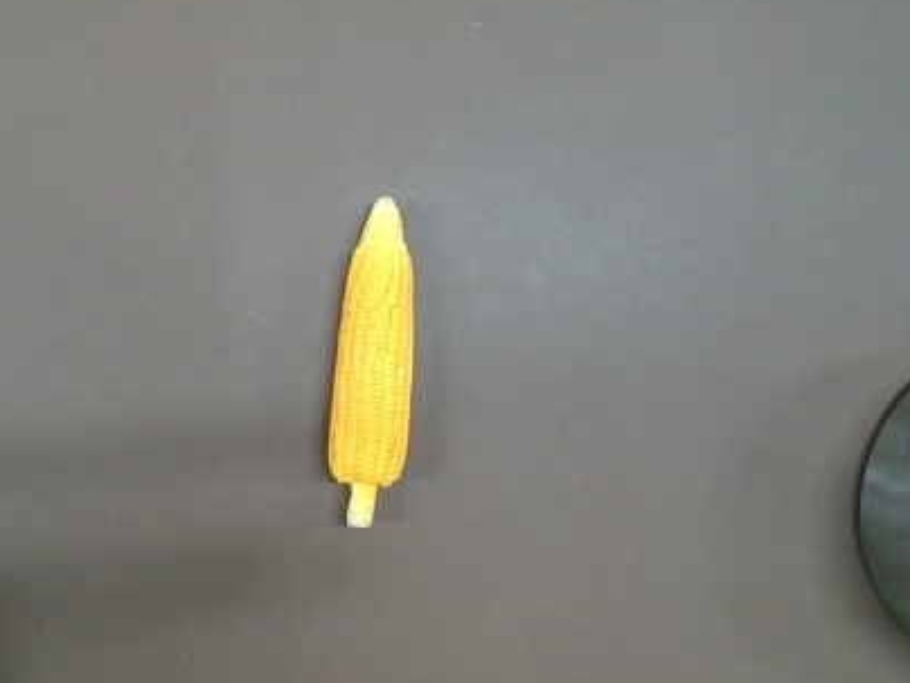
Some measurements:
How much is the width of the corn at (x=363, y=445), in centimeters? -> ~5.0 cm
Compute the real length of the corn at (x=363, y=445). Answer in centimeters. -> ~21.0 cm
